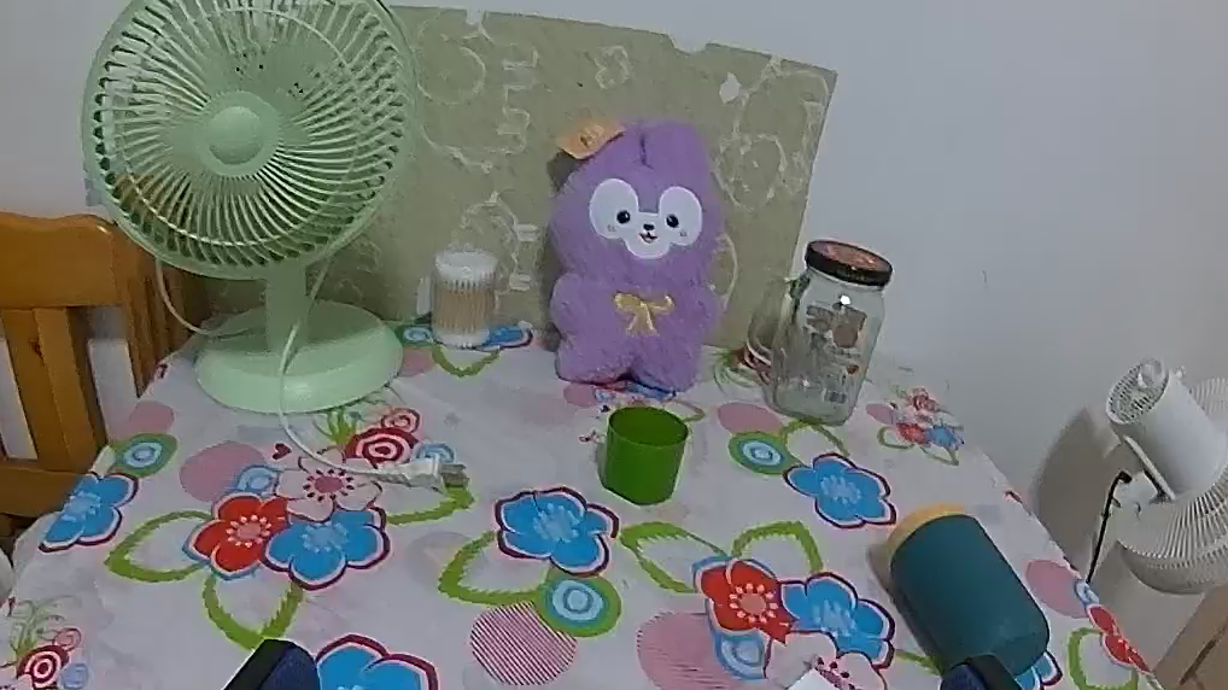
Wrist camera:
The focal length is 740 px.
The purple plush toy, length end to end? Estimated 214 mm.
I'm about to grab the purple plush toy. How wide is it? Somewhere near 126 mm.
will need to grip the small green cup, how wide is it The small green cup: about 50 mm.
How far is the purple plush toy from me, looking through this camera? Looks like 571 mm.
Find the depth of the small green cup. I'd say 503 mm.
